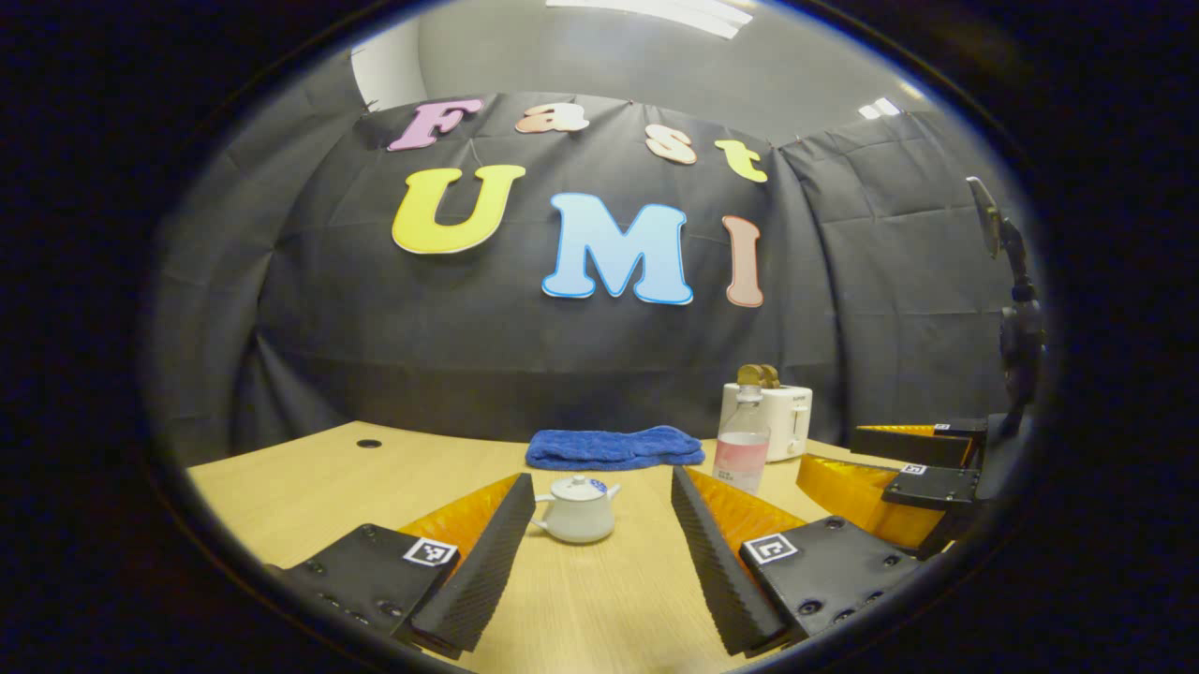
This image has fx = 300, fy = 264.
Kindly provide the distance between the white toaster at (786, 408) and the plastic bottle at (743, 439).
I get 11.4 inches.
